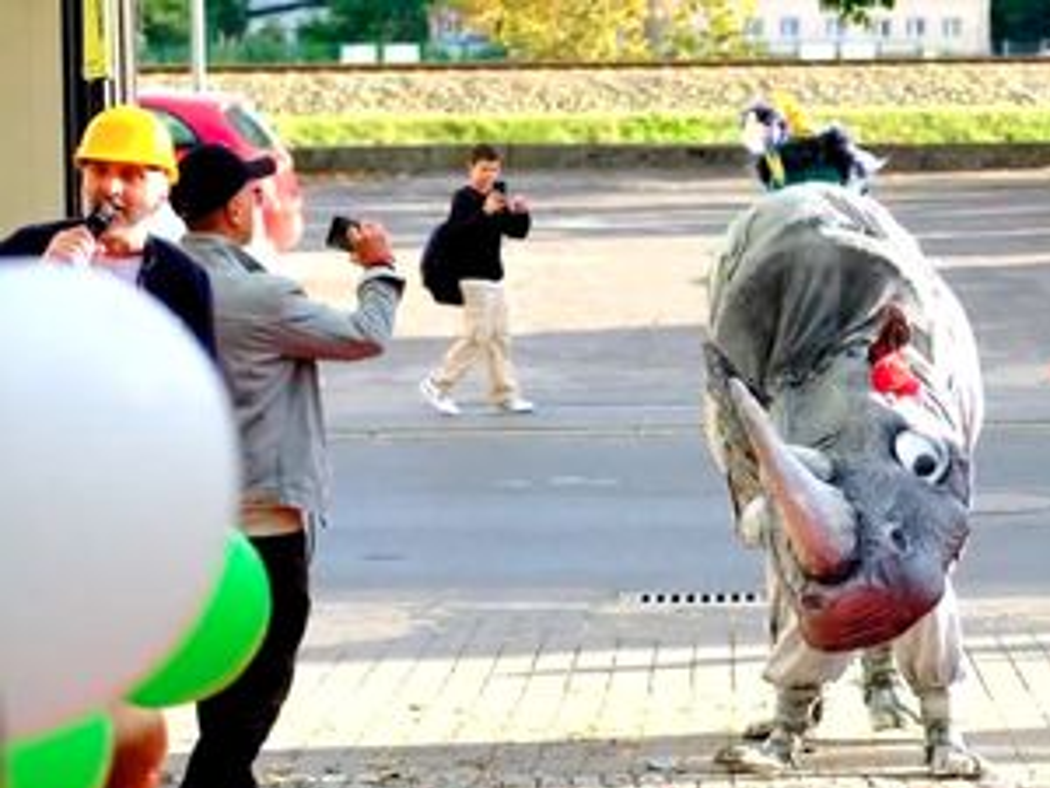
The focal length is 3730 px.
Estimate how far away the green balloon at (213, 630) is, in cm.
634.0
